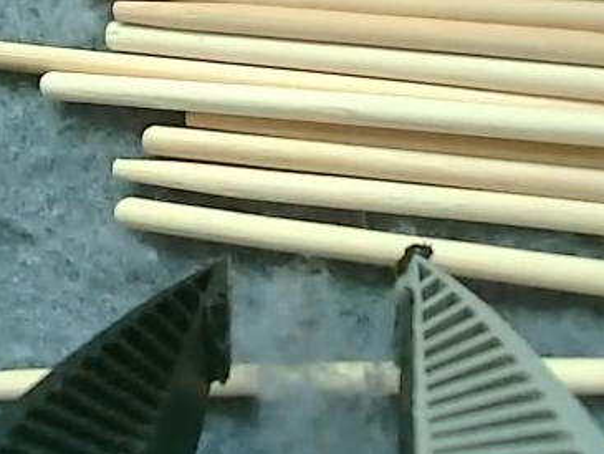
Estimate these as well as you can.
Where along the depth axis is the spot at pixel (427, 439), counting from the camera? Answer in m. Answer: about 0.085 m
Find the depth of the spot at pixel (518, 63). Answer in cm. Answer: about 12.9 cm
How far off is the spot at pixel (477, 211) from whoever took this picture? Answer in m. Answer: about 0.131 m
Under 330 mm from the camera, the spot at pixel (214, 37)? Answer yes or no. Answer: yes
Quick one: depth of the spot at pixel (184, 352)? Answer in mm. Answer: about 106 mm
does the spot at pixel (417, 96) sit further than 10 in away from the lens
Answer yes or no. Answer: no
